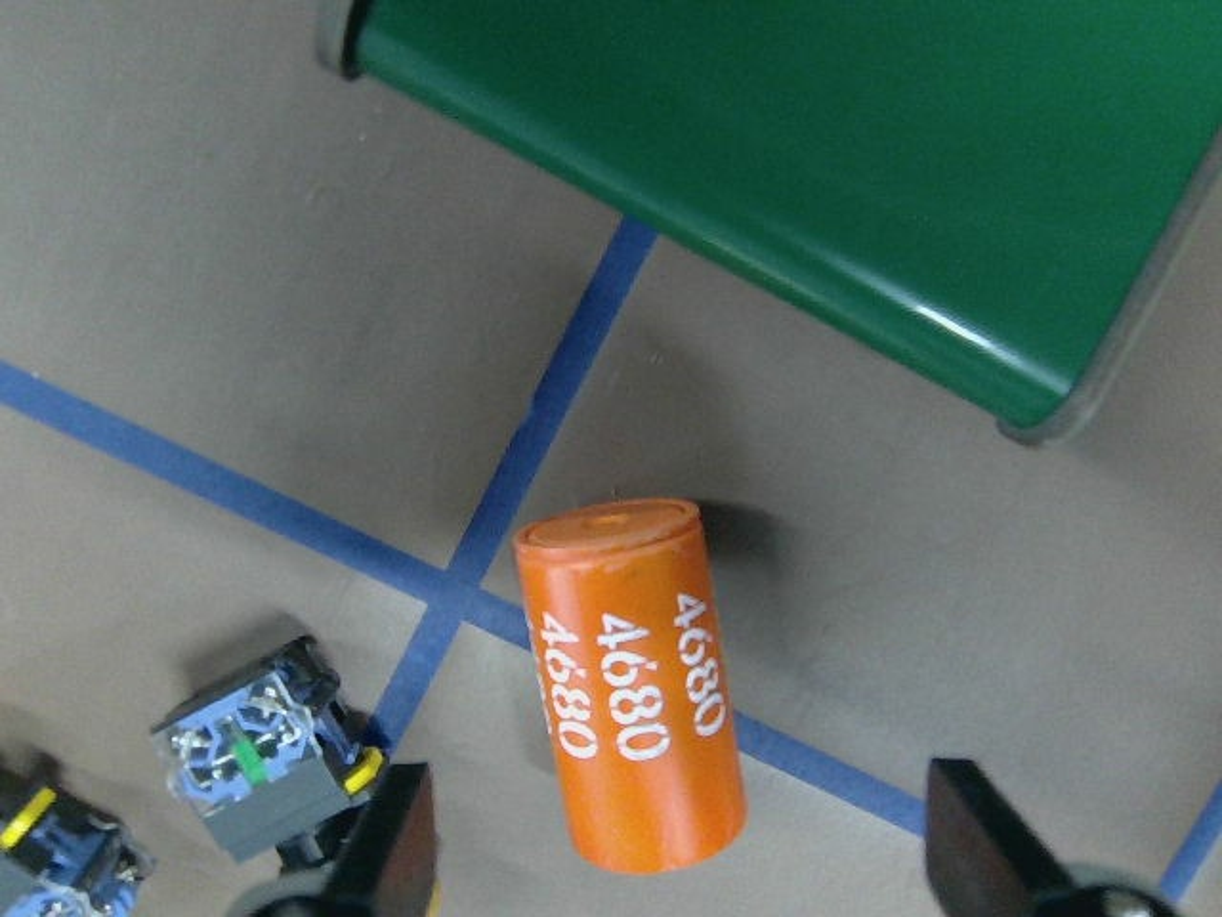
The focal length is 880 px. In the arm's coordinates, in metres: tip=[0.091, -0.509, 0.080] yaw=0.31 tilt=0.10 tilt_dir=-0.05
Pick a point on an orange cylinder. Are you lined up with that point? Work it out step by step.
Orange cylinder: at (617, 583)
Where the gripper would land: (656, 696)
Error right in the picture ≈ -0.008 m
Error up in the picture ≈ 0.027 m
Picture right, in the arm's axes = (cos(yaw), sin(yaw)) = (cos(0.31), sin(0.31)) = (0.952, 0.305)
Picture up, in the arm's axes = (-sin(yaw), cos(yaw)) = (-0.305, 0.952)
Move = error right · picture right + error up · picture up = -0.008 · (0.952, 0.305) + 0.027 · (-0.305, 0.952) = (-0.016, 0.023) m
Target = tip + move = (0.091, -0.509) + (-0.016, 0.023) = (0.075, -0.486) m
Length of the move = √((-0.016)² + 0.023²) = 0.028 m
Lined up (within 0.02 m)? 0.028 ≥ 0.02, so no
